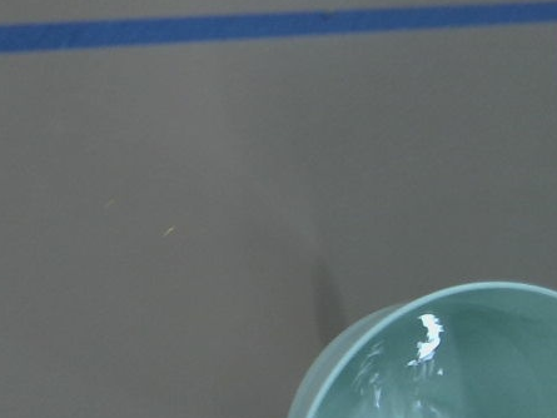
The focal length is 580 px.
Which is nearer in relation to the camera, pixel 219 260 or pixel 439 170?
pixel 219 260

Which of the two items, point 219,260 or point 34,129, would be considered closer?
point 34,129

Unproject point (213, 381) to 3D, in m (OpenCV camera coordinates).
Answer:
(-0.027, 0.071, 0.239)

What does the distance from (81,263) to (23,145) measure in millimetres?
49

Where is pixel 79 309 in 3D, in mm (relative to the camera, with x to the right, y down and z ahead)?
(-76, 39, 219)

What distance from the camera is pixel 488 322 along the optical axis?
0.22 meters

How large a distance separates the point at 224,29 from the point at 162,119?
46 millimetres

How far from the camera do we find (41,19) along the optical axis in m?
0.21

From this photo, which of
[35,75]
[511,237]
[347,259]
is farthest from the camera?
[511,237]

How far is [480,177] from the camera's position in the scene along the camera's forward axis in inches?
11.15

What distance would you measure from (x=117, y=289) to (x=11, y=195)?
0.173 feet

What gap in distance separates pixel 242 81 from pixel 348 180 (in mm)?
64

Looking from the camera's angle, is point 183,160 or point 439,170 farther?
point 439,170

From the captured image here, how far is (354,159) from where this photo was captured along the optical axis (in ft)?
0.85

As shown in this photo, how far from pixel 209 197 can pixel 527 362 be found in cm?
13.4

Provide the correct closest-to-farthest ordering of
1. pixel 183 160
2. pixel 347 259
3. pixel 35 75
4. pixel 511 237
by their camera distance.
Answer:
pixel 35 75, pixel 183 160, pixel 347 259, pixel 511 237

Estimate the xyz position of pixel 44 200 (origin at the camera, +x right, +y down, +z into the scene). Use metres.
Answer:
(-0.088, -0.003, 0.214)

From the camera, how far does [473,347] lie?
220mm

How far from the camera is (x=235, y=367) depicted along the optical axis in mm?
242

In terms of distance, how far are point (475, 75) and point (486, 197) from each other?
0.191ft

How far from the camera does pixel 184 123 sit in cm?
23.2

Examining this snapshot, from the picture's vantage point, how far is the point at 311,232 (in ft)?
0.83

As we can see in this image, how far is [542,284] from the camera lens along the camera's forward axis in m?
0.30
